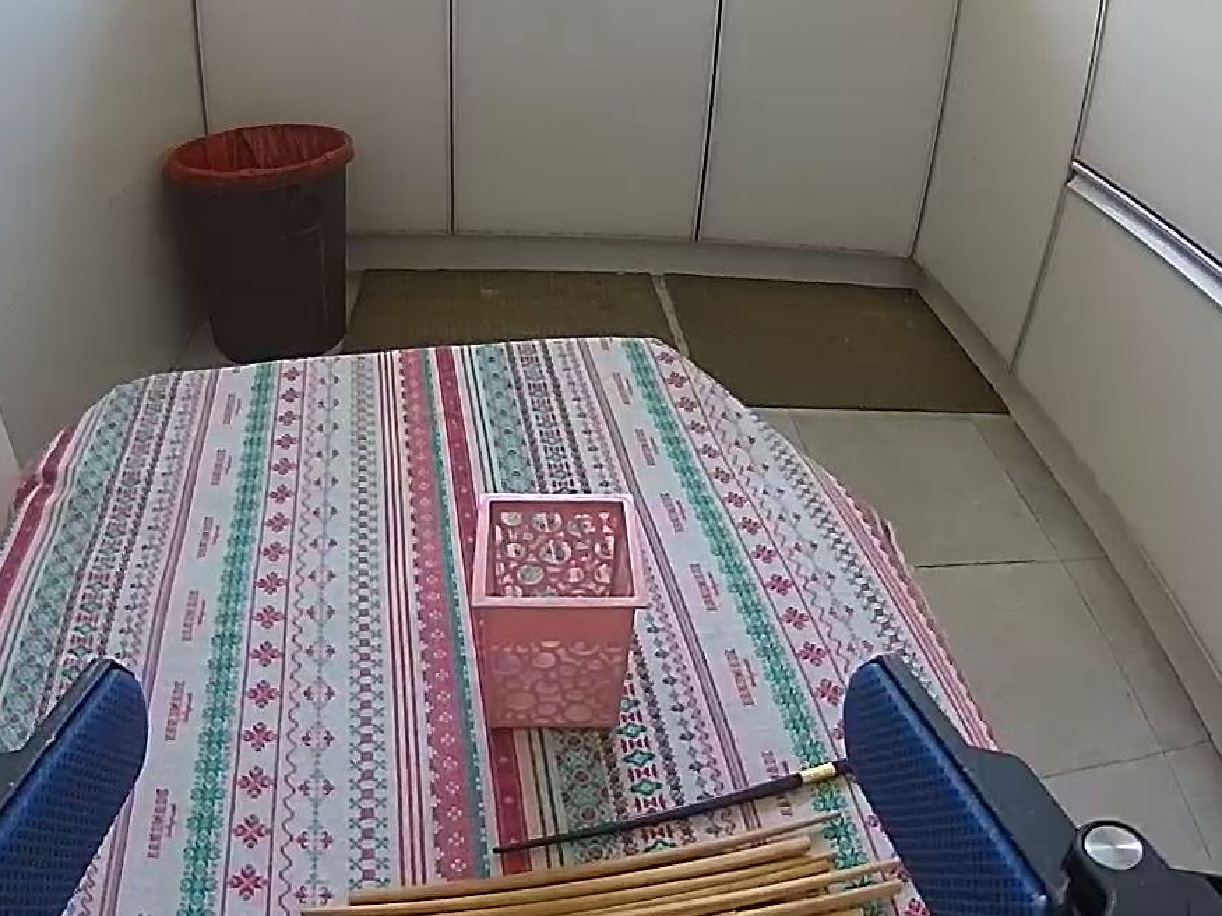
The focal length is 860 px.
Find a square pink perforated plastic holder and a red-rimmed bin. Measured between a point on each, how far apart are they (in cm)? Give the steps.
Square pink perforated plastic holder: pixel (542, 655), depth ~ 39.5 cm
Red-rimmed bin: pixel (263, 189), depth ~ 104.7 cm
Difference across the image ~ 52.6 cm
Depth difference = 104.7 - 39.5 = 65.2 cm
Total distance = sqrt(difference across the image**2 + depth difference**2) = sqrt(52.6**2 + 65.2**2) = 83.8 cm
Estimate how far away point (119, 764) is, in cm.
9.8
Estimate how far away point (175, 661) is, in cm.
45.9
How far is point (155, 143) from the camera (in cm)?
108.4
